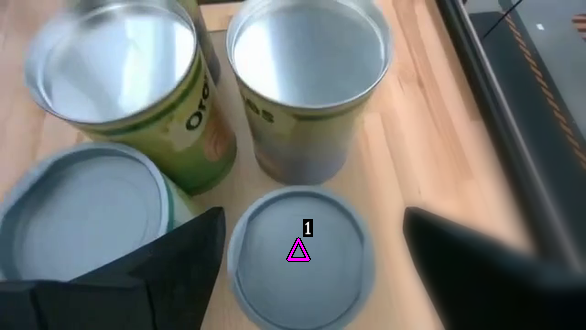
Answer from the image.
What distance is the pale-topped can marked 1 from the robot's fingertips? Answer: Approx. 24 mm
